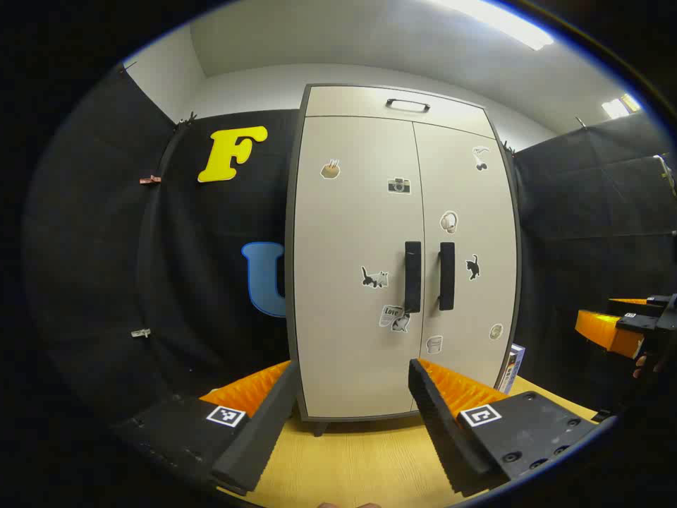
| camera-to-point (x=358, y=181) distance | 43.0 centimeters. |
| depth of the dark handle located at (x=407, y=105) | 44.4 centimeters. |
| nearer to lens (point (x=345, y=382) / point (x=211, y=271)) | Point (x=345, y=382). |
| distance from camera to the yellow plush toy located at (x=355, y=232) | No yellow plush toy in view. |
| the pale double-door shoe cabinet located at (x=360, y=233) depth (from camera) | 42.4 centimeters. |
